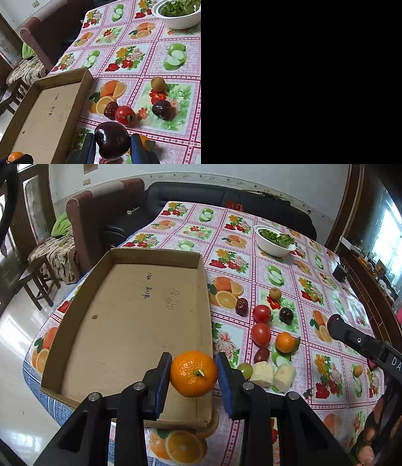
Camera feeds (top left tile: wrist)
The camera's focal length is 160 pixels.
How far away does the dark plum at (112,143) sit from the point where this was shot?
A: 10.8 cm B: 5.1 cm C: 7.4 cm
A
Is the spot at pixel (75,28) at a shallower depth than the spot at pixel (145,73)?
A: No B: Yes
A
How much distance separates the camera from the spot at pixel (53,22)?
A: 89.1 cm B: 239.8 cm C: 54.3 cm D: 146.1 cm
D
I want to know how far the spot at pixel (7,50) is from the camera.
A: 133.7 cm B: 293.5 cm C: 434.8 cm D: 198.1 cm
B
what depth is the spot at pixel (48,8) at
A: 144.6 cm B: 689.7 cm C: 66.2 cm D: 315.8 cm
A
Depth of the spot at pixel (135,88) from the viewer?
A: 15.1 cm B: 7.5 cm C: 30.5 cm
C
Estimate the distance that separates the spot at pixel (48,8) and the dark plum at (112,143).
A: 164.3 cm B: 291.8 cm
A
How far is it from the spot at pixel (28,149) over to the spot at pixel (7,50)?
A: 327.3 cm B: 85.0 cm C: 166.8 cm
A
